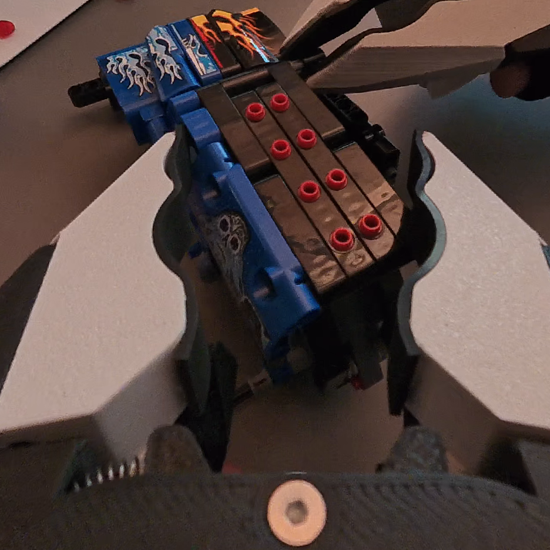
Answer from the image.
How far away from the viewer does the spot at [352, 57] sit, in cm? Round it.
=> ~14 centimetres.
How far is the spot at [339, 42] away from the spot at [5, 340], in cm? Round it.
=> ~24 centimetres.
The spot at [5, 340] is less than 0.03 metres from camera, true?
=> No.
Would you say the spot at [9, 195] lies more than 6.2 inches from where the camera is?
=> Yes.
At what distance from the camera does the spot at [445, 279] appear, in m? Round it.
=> ~0.08 metres.
